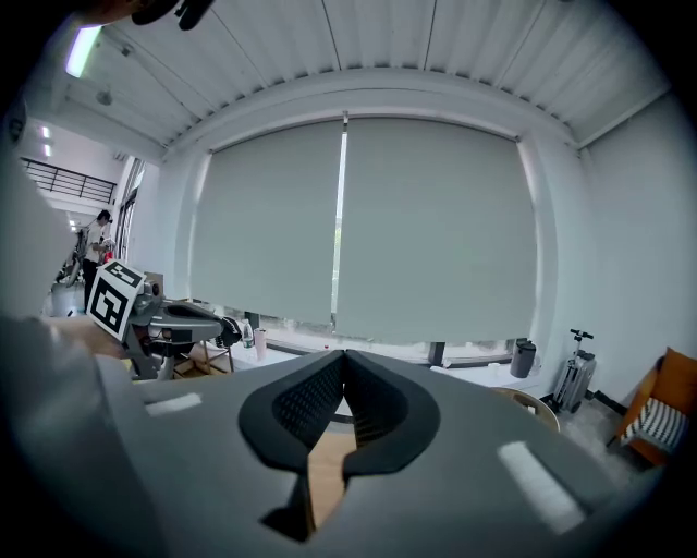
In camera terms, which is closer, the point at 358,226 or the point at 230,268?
the point at 358,226

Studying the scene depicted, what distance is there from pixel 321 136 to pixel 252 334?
1.813 meters

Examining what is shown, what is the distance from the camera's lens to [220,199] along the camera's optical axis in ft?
4.562

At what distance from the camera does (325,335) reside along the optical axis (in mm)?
1438

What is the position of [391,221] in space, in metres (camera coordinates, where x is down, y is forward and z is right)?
(-0.376, 1.153, 0.313)

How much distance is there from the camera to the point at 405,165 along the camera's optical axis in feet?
3.685

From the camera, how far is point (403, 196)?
1135 millimetres

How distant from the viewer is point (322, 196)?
1220mm

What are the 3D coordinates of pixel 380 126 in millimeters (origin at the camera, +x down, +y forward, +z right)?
(-1270, 1141, 278)

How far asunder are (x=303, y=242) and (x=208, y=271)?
1.149 meters

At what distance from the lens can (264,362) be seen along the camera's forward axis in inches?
46.46

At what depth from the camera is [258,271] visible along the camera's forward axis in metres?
1.319

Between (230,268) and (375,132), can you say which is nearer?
(375,132)

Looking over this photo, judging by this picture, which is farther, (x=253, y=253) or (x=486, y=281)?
(x=253, y=253)

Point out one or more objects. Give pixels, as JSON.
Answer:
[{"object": "table", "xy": [323, 471]}]

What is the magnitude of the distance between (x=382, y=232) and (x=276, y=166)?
1.143 metres

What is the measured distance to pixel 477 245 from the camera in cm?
105.2

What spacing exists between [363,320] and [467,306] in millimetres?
804
